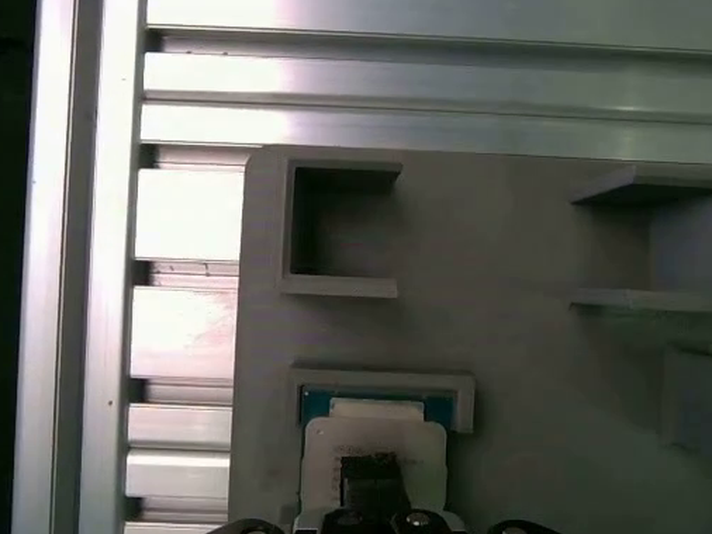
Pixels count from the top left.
Input: Along the viewing direction, how far away is the point at [4, 96] (m)? Reply in plain English.
Output: Roughly 1.002 m from the viewpoint.
Input: How far does the grey plastic fixture plate at [524, 382] lie from the point of view of this shot (m)? Reply in plain English.
Output: Estimated at 0.185 m.
Input: For this image, determine the depth of the point at [618, 321]. Use m. Reply in plain English.
Output: The point at [618, 321] sits about 0.186 m away.
Input: If I drew a straight line from the cpu at [376, 434] to the grey plastic fixture plate at [524, 382], how long would it be (m)? Reply in plain English.
Output: It comes to 0.053 m.
Input: How far from the camera would you say the cpu at [376, 434] is (m)? Reply in plain English.
Output: Estimated at 0.168 m.
Input: Find the distance between the point at [583, 121] and the camera. Use m. Reply in plain English.
Output: I'd estimate 0.194 m.
